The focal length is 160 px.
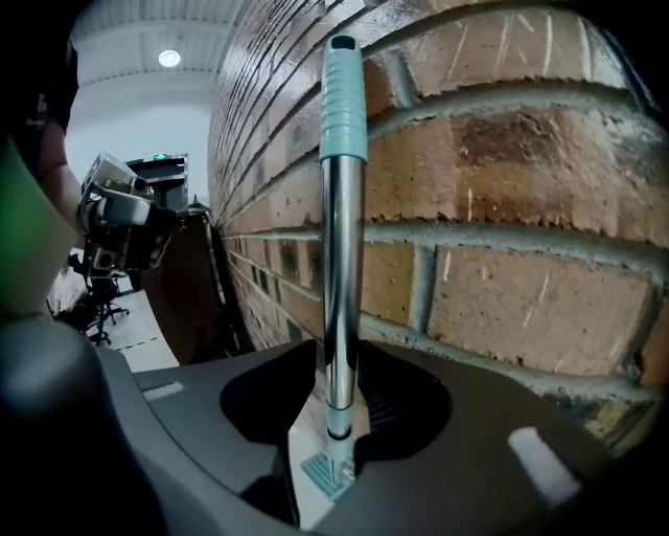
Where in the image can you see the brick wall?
[503,208]

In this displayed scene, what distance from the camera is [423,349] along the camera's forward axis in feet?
0.260

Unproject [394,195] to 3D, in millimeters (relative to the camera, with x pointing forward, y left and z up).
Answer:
(74, -30, 36)

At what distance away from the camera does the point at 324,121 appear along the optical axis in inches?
2.79

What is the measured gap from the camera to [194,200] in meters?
1.551

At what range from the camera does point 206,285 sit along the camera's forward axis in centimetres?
70.3

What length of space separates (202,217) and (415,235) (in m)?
0.927

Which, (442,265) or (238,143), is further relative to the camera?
(238,143)

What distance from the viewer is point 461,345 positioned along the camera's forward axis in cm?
6.2

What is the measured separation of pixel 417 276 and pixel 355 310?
3.9cm

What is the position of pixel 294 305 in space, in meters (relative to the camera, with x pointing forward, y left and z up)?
(0.200, 0.055, -0.052)

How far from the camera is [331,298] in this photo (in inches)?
3.48

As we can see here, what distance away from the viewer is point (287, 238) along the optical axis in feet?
0.558

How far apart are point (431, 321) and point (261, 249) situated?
0.261 m

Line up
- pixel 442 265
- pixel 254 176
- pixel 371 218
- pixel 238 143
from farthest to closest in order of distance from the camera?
pixel 238 143 → pixel 254 176 → pixel 371 218 → pixel 442 265

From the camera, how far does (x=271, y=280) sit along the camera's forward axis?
248 millimetres

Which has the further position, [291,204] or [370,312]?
[291,204]

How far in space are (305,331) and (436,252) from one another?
0.582ft
